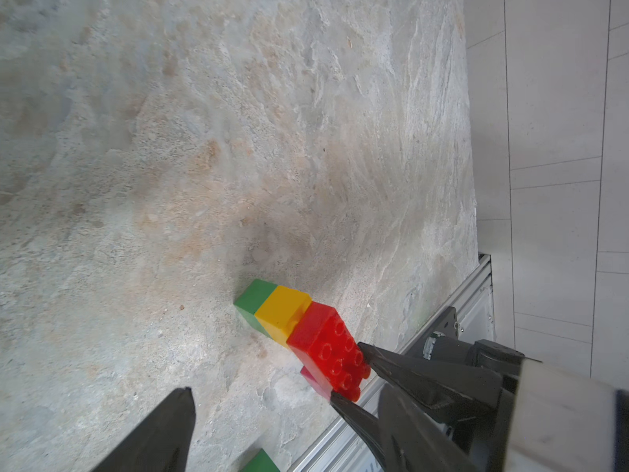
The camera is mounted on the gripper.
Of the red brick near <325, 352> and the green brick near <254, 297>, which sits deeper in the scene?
the green brick
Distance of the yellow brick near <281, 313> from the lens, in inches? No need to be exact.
~8 inches
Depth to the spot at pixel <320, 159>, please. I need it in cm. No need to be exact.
~29 centimetres
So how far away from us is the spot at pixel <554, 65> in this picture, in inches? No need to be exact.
~21 inches
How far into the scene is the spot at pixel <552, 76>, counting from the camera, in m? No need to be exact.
~0.53 metres
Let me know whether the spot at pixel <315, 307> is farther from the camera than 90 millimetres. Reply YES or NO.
YES
